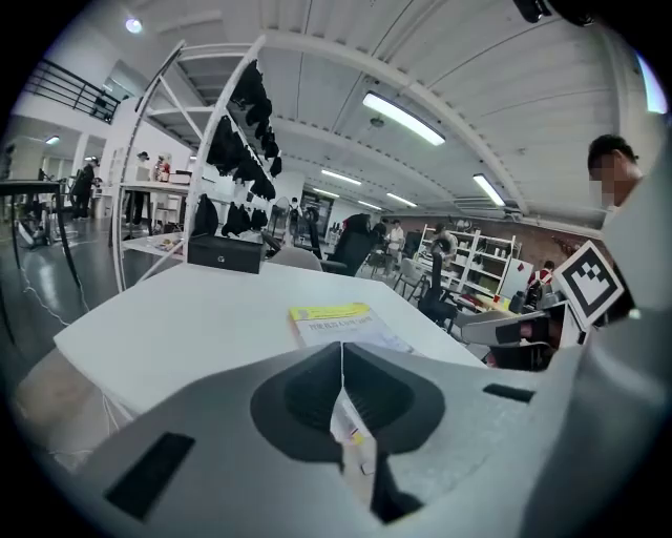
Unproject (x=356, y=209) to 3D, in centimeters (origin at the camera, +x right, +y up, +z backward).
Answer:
(54.4, 169.5, -467.0)

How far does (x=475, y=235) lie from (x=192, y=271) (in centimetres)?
489.1

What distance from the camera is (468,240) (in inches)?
136.64

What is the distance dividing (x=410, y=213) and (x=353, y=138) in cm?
289.6

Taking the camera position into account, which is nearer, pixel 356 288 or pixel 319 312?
pixel 319 312

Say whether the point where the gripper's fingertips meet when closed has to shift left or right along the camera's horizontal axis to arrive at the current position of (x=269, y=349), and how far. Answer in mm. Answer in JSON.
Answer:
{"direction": "left", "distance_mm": 112}

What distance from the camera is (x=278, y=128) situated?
2387 millimetres

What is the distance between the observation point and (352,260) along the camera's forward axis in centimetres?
128.9

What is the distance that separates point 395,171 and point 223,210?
3.852m

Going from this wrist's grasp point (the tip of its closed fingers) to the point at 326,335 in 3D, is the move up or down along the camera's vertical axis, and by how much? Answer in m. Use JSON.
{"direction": "down", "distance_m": 0.073}

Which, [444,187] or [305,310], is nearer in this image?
[305,310]

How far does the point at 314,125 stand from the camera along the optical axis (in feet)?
8.040

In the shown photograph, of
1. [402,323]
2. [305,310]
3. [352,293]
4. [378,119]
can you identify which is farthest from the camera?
[378,119]

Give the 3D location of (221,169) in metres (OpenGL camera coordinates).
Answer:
(-0.656, 0.532, -0.684)

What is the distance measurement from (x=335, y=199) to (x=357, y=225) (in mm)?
3548

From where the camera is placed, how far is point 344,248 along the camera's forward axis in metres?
1.398

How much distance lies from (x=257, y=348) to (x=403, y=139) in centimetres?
334.5

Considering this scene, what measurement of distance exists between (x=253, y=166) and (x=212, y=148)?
56.1cm

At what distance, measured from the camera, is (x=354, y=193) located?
175.75 inches

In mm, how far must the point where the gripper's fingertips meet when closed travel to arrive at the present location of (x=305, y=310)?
227

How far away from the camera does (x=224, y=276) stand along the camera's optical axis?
38.2 cm

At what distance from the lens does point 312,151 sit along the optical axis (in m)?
3.452

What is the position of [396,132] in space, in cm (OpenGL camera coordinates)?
(97.4, 223.5, -213.0)

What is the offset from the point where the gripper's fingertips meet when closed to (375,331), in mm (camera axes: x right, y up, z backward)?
(67, -82, -194)

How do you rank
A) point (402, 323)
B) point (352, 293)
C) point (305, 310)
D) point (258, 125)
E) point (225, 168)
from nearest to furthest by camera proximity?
point (305, 310) < point (402, 323) < point (352, 293) < point (225, 168) < point (258, 125)

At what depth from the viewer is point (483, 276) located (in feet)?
9.774

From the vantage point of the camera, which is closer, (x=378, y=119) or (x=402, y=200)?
(x=378, y=119)
